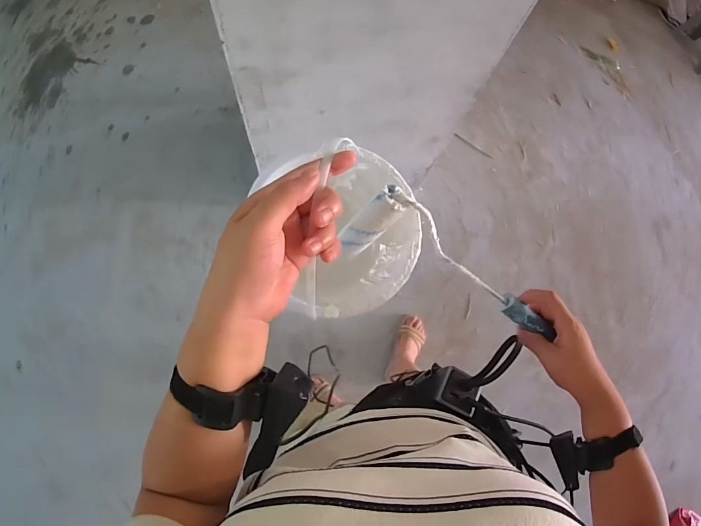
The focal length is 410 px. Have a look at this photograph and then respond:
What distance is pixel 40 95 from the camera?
143.8cm

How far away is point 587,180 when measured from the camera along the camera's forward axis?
5.286 ft

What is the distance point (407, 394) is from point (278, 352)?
90.9cm

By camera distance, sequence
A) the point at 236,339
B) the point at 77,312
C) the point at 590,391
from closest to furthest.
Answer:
the point at 236,339, the point at 590,391, the point at 77,312

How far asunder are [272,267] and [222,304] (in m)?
0.041

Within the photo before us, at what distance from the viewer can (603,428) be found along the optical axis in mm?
349

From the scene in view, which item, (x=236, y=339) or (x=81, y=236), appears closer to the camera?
(x=236, y=339)

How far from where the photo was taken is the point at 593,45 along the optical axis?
5.950 feet

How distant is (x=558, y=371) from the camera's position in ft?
1.295

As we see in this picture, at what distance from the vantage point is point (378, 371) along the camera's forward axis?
145.2 centimetres

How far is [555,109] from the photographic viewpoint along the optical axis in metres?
1.670

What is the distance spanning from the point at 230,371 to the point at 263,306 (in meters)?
0.054

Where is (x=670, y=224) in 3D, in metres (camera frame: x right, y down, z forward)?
(1.654, -0.220, 1.617)

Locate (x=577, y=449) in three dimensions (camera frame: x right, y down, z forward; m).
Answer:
(0.262, 0.207, 0.376)

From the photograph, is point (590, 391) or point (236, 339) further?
point (590, 391)

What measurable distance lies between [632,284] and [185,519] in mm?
1919

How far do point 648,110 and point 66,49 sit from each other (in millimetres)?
3215

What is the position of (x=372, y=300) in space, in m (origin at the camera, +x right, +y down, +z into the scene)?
(0.022, 0.037, 0.412)

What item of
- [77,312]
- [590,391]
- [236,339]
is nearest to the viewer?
[236,339]

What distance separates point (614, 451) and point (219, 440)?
38.8 centimetres

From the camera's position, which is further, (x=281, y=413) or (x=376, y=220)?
(x=376, y=220)

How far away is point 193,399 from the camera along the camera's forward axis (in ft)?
0.898

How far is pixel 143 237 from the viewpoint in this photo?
1491mm
